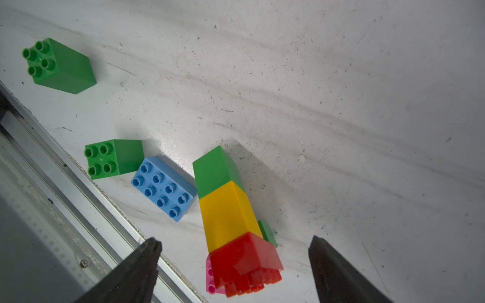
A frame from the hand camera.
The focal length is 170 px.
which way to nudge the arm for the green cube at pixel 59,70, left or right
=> Aligning the TCP with the green cube at pixel 59,70 requires a shift to the left.
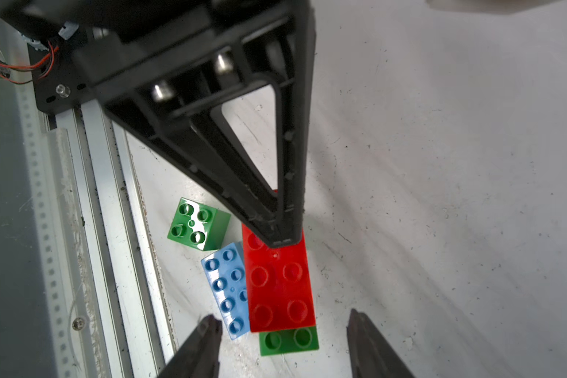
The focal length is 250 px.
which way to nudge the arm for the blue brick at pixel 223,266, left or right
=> Aligning the TCP with the blue brick at pixel 223,266 requires a shift to the left.
